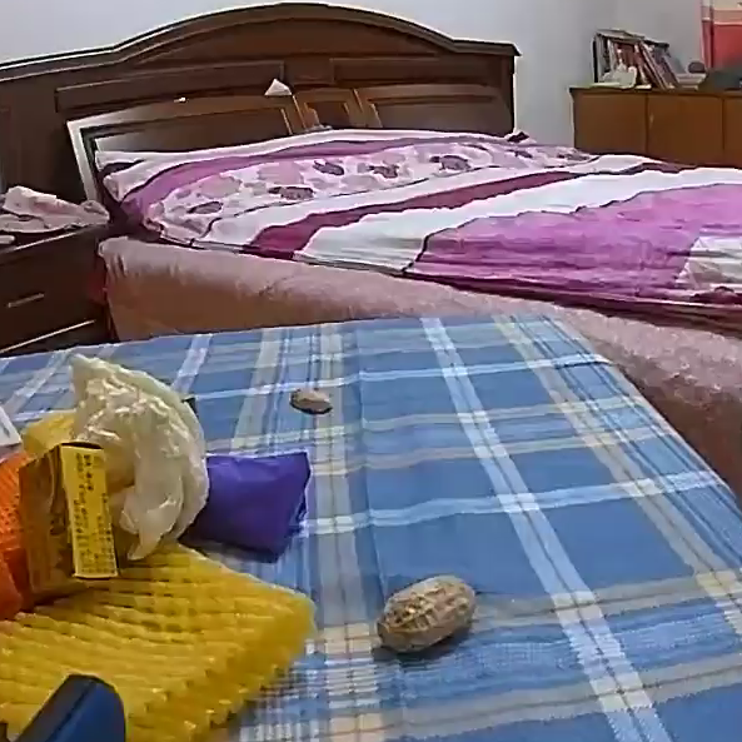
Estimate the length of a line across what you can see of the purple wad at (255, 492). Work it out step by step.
Physical span ~ 3.4 cm
Opposite edges: (241, 550), (265, 454)
Span in pixels = sqrt((265 - 241)**2 + (550 - 454)**2) = 99 px
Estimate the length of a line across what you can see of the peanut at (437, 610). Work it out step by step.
Physical span ~ 2.8 cm
Opposite edges: (377, 631), (475, 598)
Span in pixels = sqrt((475 - 377)**2 + (631 - 598)**2) = 103 px
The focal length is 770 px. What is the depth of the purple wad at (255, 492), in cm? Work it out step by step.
Depth = focal length * physical span / span in pixels = 770 * 3.4 / 99 = 26.4 cm
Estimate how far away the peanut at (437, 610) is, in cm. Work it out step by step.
Depth = focal length * physical span / span in pixels = 770 * 2.8 / 103 = 20.9 cm
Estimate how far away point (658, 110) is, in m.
3.08
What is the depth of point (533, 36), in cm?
306.7
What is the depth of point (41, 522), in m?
0.21
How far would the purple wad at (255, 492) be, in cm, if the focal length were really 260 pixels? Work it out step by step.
Depth = focal length * physical span / span in pixels = 260 * 3.4 / 99 = 8.9 cm
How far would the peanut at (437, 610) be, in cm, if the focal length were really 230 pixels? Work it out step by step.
Depth = focal length * physical span / span in pixels = 230 * 2.8 / 103 = 6.3 cm
